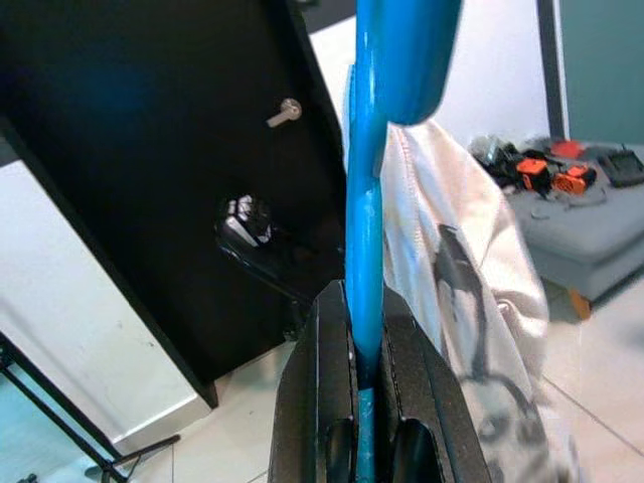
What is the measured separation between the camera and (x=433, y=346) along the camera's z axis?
77 millimetres

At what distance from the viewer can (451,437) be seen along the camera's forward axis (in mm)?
63

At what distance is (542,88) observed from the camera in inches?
45.64

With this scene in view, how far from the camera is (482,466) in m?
0.062

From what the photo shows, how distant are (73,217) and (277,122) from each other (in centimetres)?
58.3

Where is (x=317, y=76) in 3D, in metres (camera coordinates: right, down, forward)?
(-0.005, -0.405, 1.033)

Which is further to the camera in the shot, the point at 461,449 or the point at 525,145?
the point at 525,145

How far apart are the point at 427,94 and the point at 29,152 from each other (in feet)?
3.763

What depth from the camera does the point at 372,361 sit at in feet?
0.250

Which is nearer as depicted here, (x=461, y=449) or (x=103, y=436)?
(x=461, y=449)

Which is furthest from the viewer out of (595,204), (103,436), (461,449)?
(103,436)

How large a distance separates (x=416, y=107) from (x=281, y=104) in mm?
1092

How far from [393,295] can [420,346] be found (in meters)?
0.014

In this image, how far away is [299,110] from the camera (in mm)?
1082

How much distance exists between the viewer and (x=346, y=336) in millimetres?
77

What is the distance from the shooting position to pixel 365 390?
7.6cm

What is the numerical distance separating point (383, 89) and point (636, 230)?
0.996m

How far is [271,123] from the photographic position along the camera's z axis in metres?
1.103

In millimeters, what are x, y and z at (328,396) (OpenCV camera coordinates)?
(1, 26, 66)

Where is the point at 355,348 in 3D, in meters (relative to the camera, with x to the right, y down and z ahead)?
(0.007, 0.022, 0.077)

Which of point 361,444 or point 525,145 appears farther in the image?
point 525,145

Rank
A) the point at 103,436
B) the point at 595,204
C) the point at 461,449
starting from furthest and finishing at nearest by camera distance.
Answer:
1. the point at 103,436
2. the point at 595,204
3. the point at 461,449
